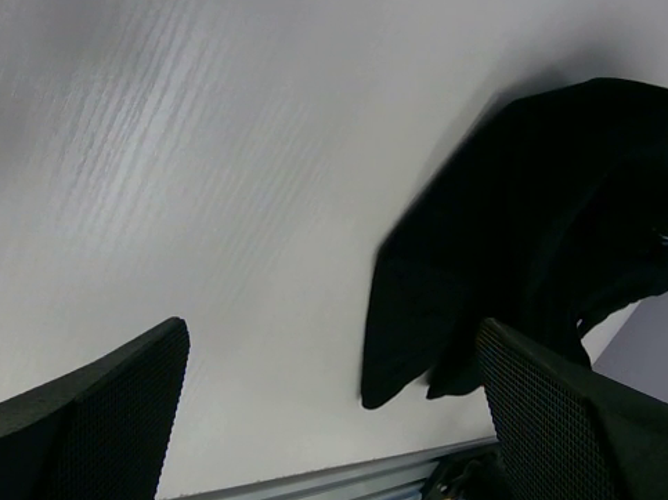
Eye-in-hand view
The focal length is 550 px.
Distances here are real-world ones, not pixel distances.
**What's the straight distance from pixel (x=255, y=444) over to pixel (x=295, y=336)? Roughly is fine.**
around 8 cm

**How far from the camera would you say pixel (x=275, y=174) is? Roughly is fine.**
around 22 cm

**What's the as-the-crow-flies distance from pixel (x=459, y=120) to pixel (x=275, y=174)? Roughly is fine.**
around 11 cm

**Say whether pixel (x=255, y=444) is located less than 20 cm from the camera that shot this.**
no

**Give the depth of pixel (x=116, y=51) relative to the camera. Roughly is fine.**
around 16 cm

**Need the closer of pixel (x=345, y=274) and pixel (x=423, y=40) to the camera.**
pixel (x=423, y=40)

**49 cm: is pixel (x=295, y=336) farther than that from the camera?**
no

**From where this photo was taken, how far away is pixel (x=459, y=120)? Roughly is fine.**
around 28 cm

